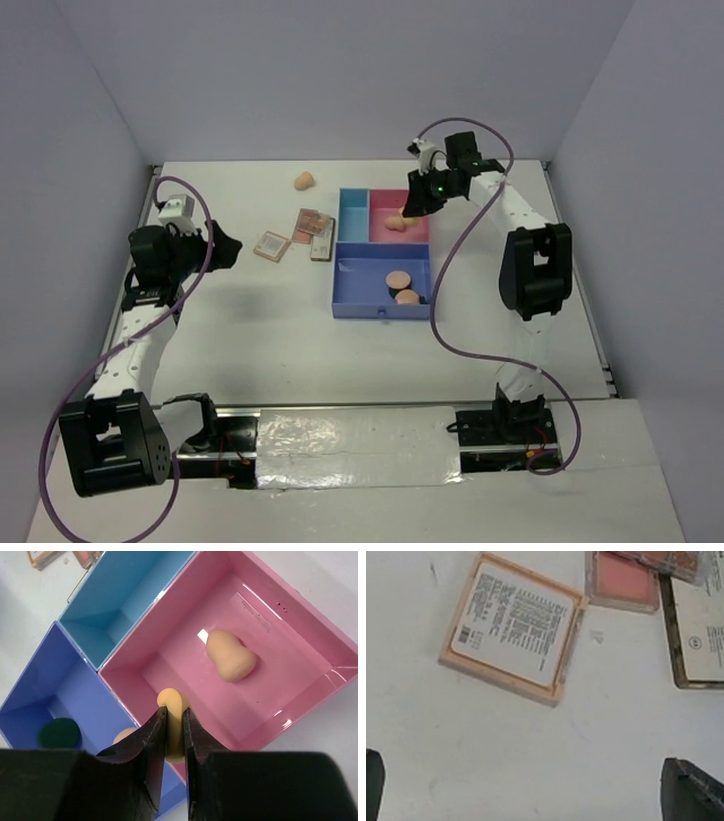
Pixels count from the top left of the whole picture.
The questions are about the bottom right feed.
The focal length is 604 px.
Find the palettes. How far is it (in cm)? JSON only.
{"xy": [511, 625], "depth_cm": 33.4}
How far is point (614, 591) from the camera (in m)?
0.37
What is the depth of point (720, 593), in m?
0.39
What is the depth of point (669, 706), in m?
0.36
